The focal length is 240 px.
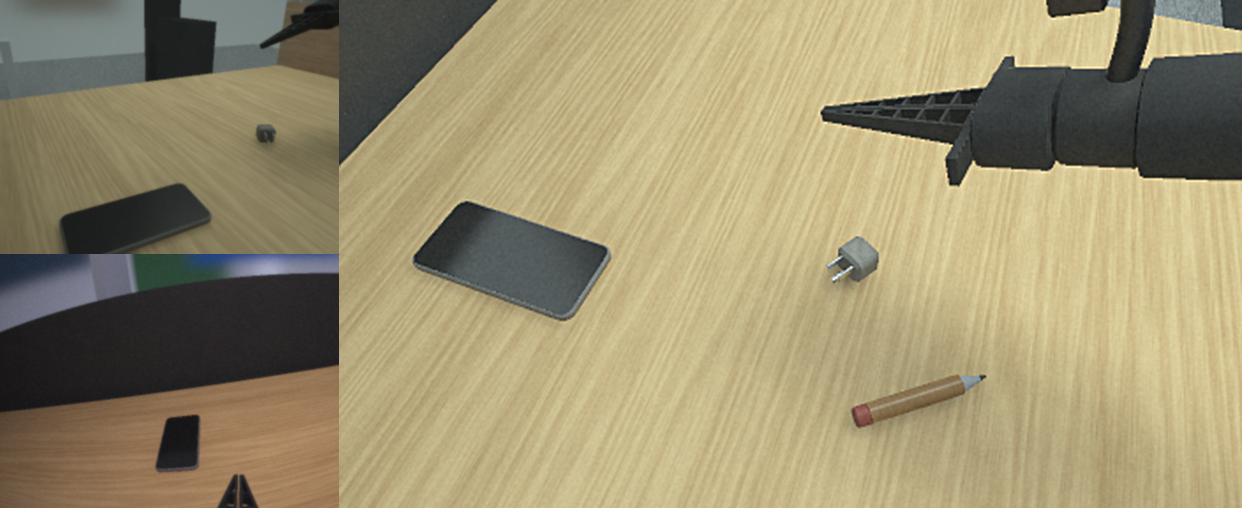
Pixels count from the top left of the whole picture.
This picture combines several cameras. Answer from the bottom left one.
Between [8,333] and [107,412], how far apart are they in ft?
1.430

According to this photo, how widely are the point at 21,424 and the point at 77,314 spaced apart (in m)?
0.370

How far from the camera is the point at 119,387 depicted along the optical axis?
67.6 cm

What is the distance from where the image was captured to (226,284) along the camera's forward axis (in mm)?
523

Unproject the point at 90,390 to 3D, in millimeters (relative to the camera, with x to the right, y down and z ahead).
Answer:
(-240, 30, 692)

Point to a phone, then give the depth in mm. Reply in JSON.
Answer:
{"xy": [179, 445], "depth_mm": 417}

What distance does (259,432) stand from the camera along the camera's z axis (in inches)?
15.89

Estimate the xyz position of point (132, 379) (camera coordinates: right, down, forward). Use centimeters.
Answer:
(-10.4, -0.2, 66.1)

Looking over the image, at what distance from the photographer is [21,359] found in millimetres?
677

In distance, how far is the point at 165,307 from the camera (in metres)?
0.564

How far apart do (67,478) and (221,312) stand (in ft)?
1.646

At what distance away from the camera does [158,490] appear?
343 millimetres

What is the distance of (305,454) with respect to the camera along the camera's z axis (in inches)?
12.65

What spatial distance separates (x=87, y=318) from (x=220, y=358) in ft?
1.221

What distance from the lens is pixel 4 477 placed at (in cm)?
42.5
